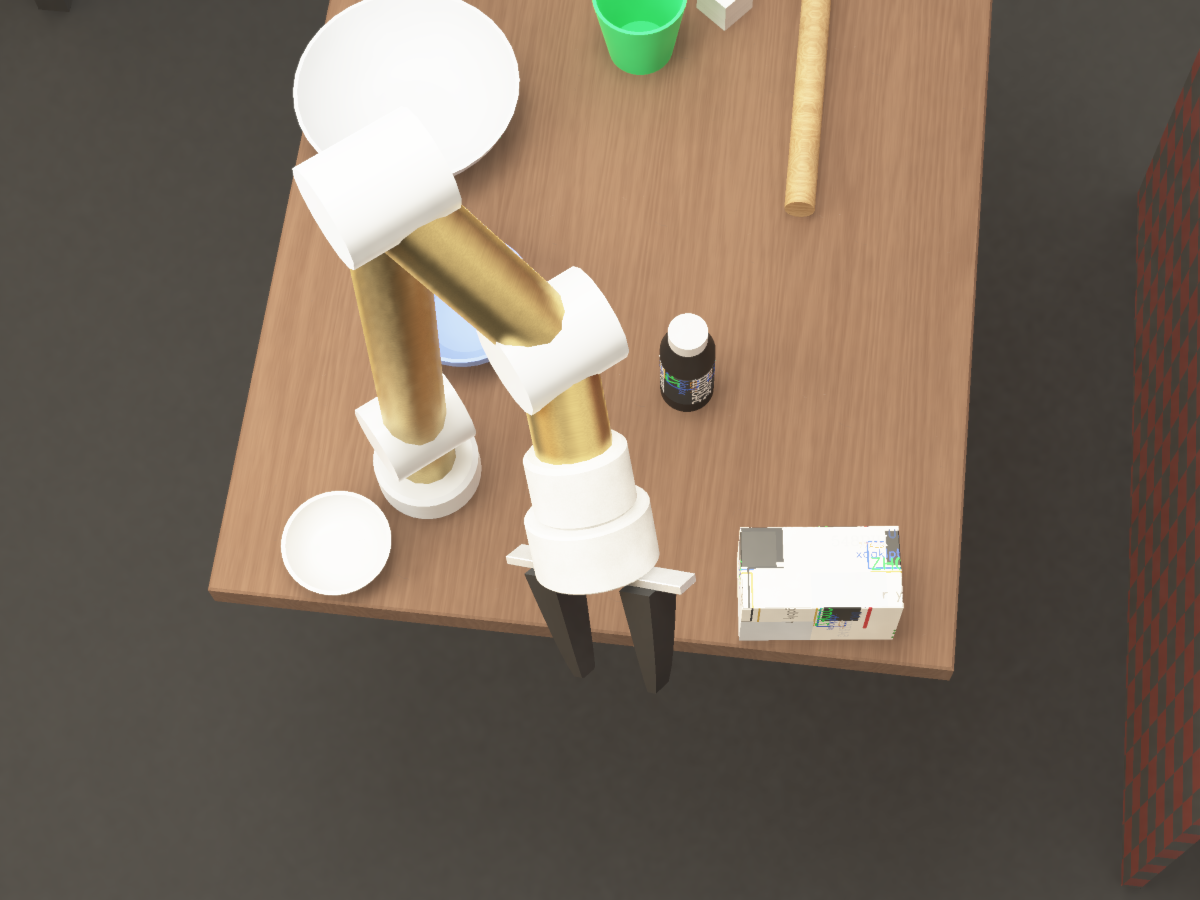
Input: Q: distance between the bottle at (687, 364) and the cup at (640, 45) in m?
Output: 0.30m.
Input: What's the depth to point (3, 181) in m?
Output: 2.47m.
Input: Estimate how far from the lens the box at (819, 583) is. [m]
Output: 1.45m.
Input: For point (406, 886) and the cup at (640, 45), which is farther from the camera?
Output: Point (406, 886).
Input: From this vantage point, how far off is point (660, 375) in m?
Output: 1.56m.
